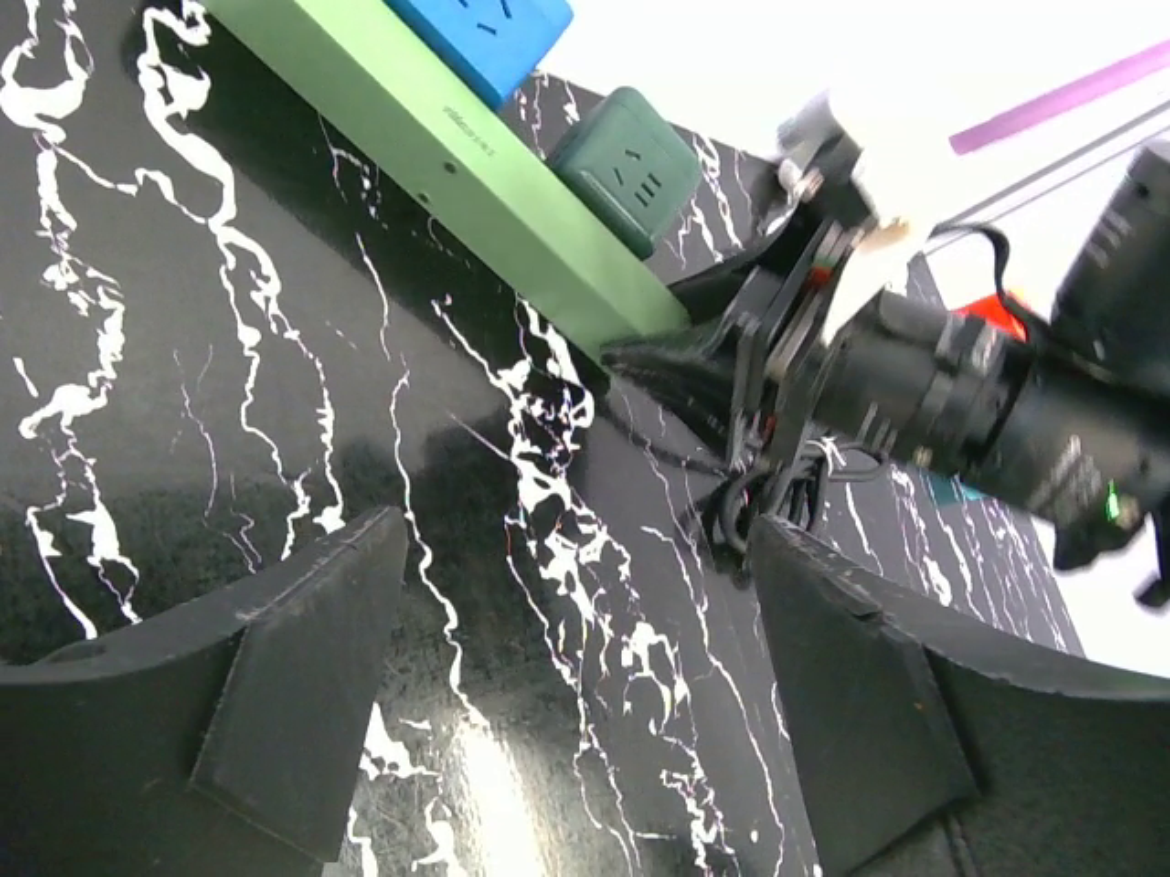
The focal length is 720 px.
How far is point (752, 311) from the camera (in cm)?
22.6
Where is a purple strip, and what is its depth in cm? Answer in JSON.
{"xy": [1086, 90], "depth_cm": 59.7}
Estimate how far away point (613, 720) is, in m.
0.287
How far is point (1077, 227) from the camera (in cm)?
70.7
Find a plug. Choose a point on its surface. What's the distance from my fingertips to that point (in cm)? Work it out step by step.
Where the fingertips would meet: at (578, 537), depth: about 14.9 cm
Plug: at (618, 159), depth: about 30.2 cm
Forward = object depth - fingertip depth = 30.2 - 14.9 = 15.3 cm
Right of the fingertips: about 1.5 cm
Down from the fingertips: about -14.1 cm
Straight-line distance = sqrt(forward^2 + right^2 + down^2) = sqrt(15.3^2 + 1.5^2 + (-14.1)^2) = 20.9 cm
